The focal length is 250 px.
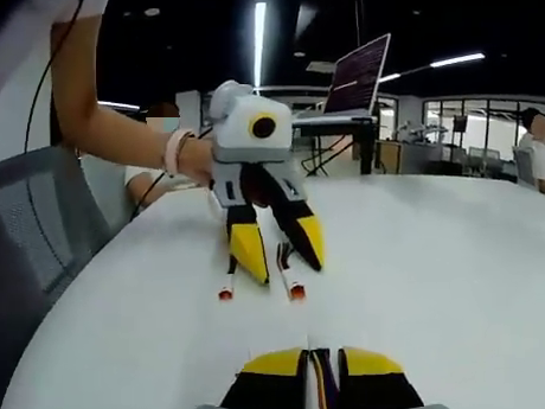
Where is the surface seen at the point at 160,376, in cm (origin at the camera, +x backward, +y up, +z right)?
(-10.6, -9.1, -6.9)

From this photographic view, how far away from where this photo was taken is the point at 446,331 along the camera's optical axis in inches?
4.47

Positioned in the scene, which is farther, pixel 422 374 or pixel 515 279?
pixel 515 279

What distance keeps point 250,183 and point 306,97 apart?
6085 millimetres

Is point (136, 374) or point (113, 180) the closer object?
point (136, 374)

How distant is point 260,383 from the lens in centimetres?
6.8

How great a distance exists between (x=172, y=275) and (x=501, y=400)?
26.3cm

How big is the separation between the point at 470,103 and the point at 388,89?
7.081ft

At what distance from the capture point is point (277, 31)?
3.357 meters

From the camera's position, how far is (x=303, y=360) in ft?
0.288

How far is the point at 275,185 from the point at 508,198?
0.612 metres

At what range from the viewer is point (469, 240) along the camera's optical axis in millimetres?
231

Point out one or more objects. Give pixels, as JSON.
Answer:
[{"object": "thin cable", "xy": [284, 264]}]

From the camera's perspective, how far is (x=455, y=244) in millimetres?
223

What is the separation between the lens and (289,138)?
0.254 metres

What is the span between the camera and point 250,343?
0.132 m

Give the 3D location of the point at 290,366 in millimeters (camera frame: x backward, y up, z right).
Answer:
(-80, -61, 5)

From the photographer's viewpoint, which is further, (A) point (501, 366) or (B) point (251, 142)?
(B) point (251, 142)
